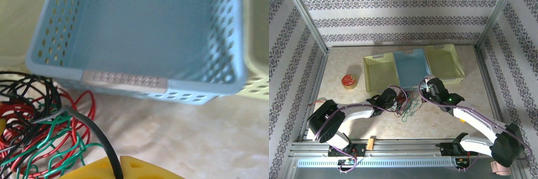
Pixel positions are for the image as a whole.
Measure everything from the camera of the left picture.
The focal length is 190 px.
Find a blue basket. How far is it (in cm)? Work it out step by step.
Position in the image: (124, 80)
Edge pixels: (32, 40), (242, 40)
Apparent span = 242 − 32 = 210 px
Actual span ≈ 20.7 cm
Distance from the camera = focal length × actual span / apparent span = 190 × 20.7 / 210 = 18.7 cm
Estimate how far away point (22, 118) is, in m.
0.21
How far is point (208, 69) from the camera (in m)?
0.24
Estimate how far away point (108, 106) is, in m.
0.25
